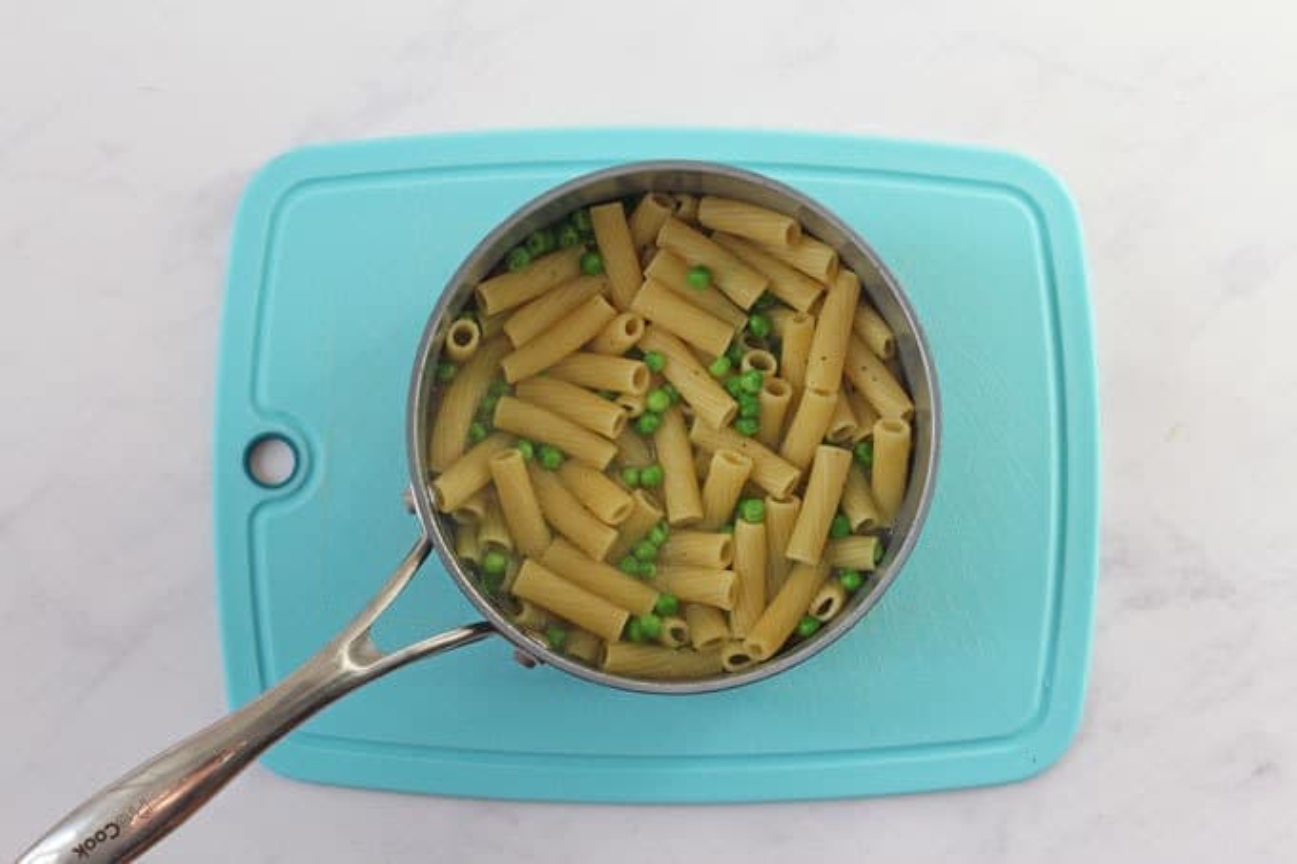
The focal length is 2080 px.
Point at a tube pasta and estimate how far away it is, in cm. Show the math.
Location: (462, 405)
Opposite edges: (432, 468), (496, 338)
Apparent span = sqrt((496 - 432)^2 + (468 - 338)^2) = 145 px
Physical span ≈ 5.7 cm
Distance from the camera = focal length * physical span / apparent span = 2080 * 5.7 / 145 = 81.8 cm
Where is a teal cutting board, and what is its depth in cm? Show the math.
Location: (565, 733)
Opposite edges: (222, 443), (1091, 519)
Apparent span = sqrt((1091 - 222)^2 + (519 - 443)^2) = 872 px
Physical span ≈ 36.3 cm
Distance from the camera = focal length * physical span / apparent span = 2080 * 36.3 / 872 = 86.6 cm
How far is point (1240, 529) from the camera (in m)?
0.89
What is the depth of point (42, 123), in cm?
89.3
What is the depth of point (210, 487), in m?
0.88
